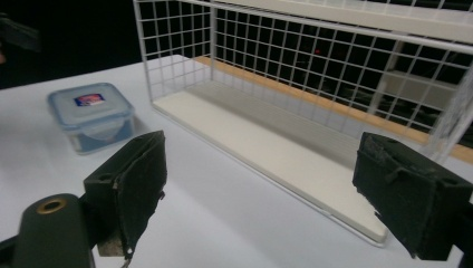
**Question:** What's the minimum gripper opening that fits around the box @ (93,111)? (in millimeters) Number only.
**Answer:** 88

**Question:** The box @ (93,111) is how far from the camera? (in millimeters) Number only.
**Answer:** 321

